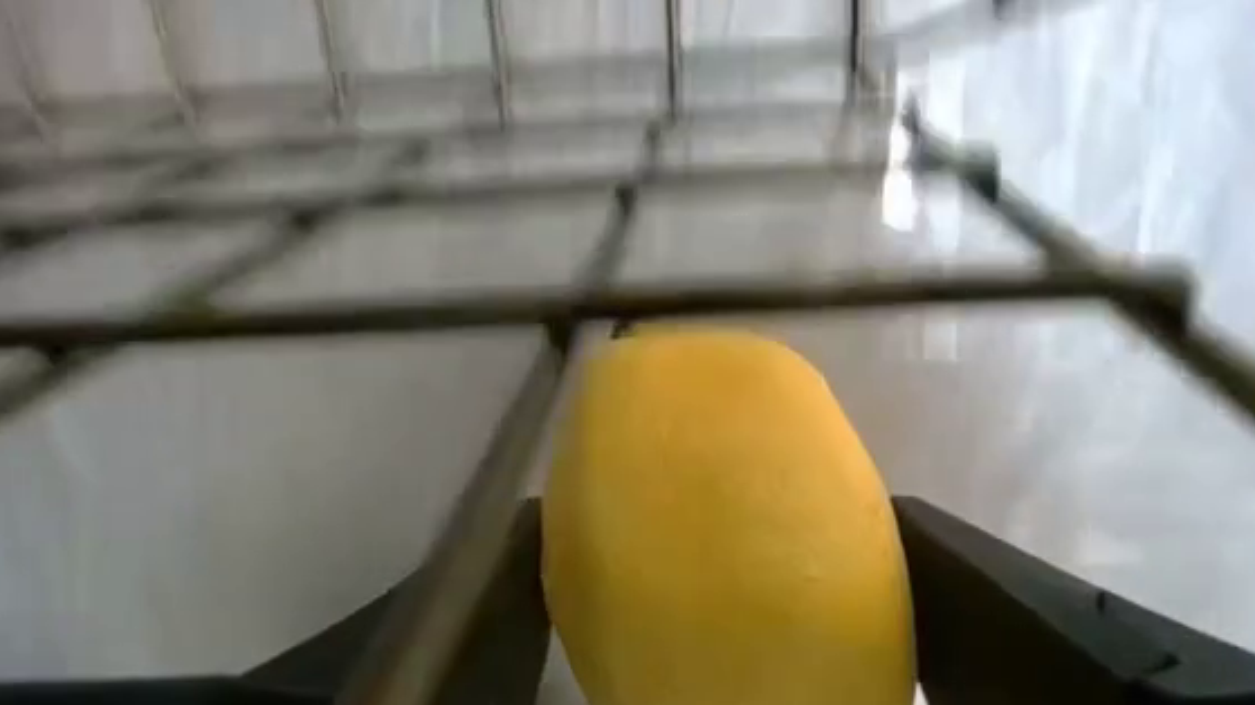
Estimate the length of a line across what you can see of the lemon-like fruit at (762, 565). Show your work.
Real size ~ 4.5 cm
Edges: (542, 565), (905, 565)
Size in pixels = 905 - 542 = 363 px
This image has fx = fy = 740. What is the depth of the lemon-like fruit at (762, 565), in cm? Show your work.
Distance from the camera = focal length * real size / size in pixels = 740 * 4.5 / 363 = 9.2 cm
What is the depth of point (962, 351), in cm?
12.3
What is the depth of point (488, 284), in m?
0.128
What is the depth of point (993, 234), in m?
0.120
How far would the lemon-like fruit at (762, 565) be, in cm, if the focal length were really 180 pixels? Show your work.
Distance from the camera = focal length * real size / size in pixels = 180 * 4.5 / 363 = 2.2 cm
